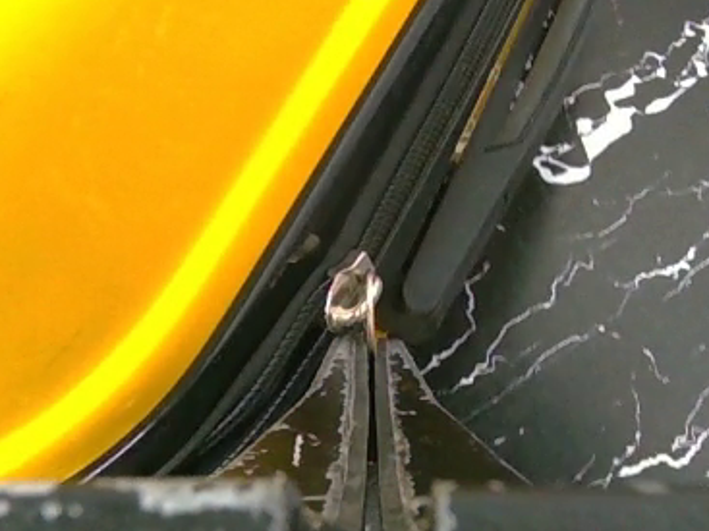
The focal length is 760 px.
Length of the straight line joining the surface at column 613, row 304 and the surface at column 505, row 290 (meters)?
0.040 m

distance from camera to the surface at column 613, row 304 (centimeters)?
27.3 cm

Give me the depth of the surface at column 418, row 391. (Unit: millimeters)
112 mm

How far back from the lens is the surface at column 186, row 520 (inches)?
1.6 in

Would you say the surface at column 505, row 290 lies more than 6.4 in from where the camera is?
yes

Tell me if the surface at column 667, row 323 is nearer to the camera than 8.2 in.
no

